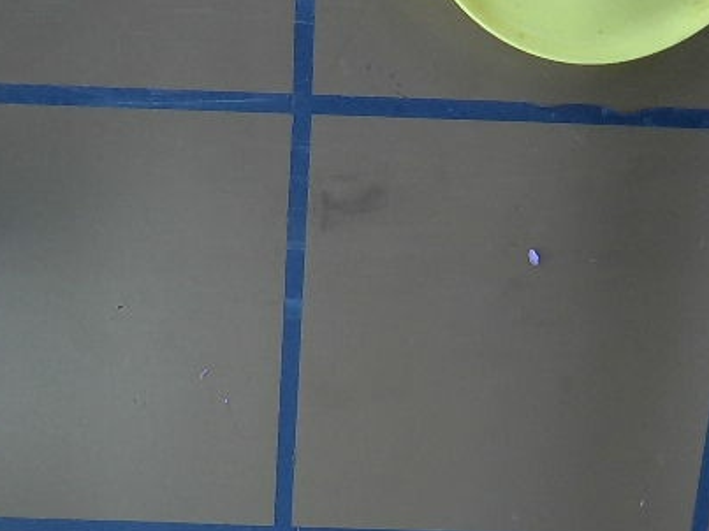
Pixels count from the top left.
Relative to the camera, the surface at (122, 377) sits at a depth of 43.5 cm.
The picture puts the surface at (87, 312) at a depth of 42.7 cm.
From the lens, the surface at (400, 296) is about 43.9 cm away.
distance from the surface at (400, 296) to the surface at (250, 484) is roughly 13.6 cm
